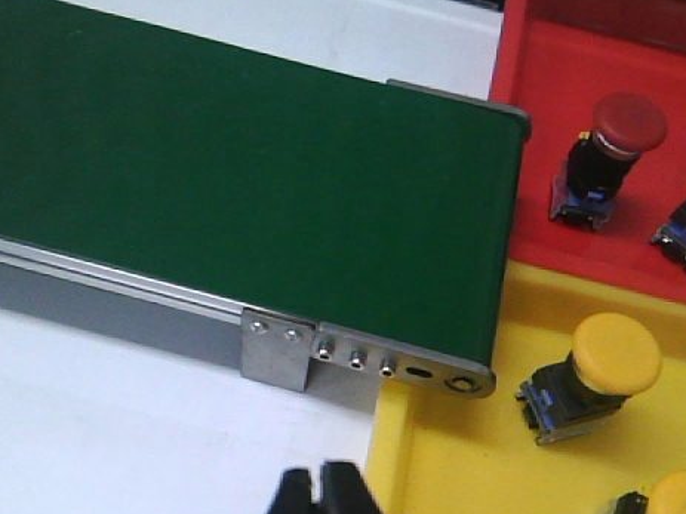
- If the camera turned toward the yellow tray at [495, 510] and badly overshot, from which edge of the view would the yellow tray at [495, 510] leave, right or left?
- left
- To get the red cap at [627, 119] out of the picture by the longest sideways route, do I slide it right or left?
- left
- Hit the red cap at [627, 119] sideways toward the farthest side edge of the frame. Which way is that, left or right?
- left
